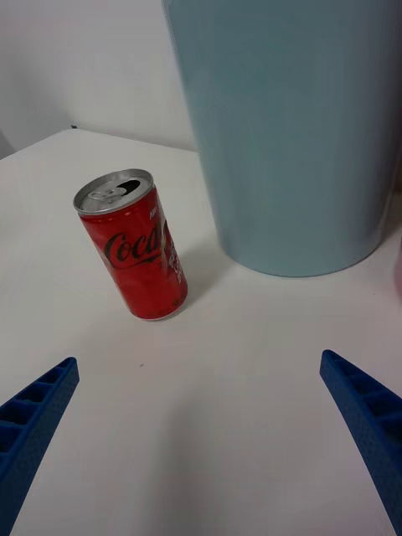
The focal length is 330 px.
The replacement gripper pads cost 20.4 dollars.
Q: What's the depth of the light blue bin at x=294, y=134 in this frame in m? Number only.
A: 0.18
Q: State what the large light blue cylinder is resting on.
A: a white surface
Q: How wide is the can at x=134, y=246 from the gripper's point of view in m? Number only.
A: 0.05
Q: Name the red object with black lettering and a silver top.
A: a Coca-Cola can
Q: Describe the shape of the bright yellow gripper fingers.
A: The gripper fingers are dark blue, not yellow, and they are long and tapered.
Q: what length is the can at x=134, y=246
Measure in m. Number only.
A: 0.11
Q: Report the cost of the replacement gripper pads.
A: The replacement gripper pads cost 20.4 dollars.
